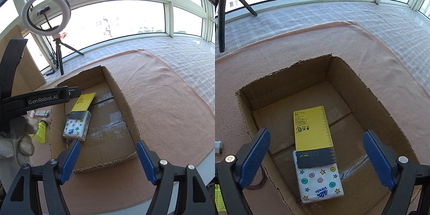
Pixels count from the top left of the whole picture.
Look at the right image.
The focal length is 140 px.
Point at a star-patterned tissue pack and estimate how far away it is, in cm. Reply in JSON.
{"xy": [320, 182], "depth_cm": 14.6}
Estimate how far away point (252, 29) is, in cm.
34.4
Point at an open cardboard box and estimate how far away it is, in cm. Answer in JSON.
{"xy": [371, 96], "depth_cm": 19.8}
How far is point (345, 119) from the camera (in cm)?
23.3
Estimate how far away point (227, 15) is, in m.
0.351
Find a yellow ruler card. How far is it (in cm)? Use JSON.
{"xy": [313, 135], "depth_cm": 18.7}
